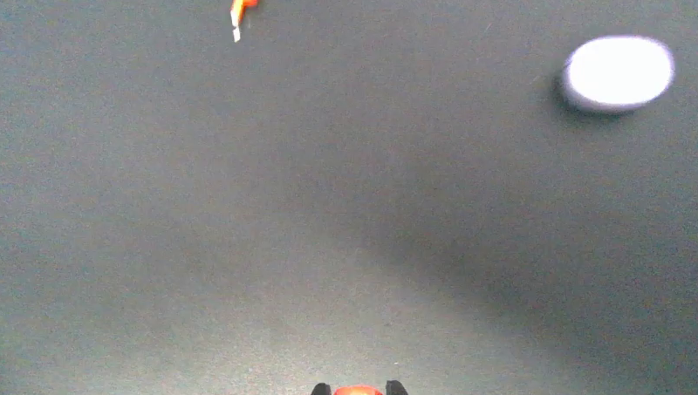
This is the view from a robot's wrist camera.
The straight-line distance between the surface at column 274, row 153 and the surface at column 10, row 273 is one hundred ninety-eight millimetres.
A string stretched from the surface at column 160, row 319 to the surface at column 689, row 329 would measure three hundred twenty-six millimetres.
The surface at column 274, row 153 has a depth from the camera of two hundred sixty-eight millimetres.
From the viewpoint of this photo, the surface at column 663, row 189 is two hundred forty-five millimetres away.
The distance of the surface at column 663, row 189 from the surface at column 598, row 50 is about one hundred one millimetres.
In this image, the depth of the surface at column 160, row 319 is roughly two hundred forty-three millimetres.
Seen from the camera, the surface at column 166, row 273 lies at a depth of two hundred fifty-one millimetres.
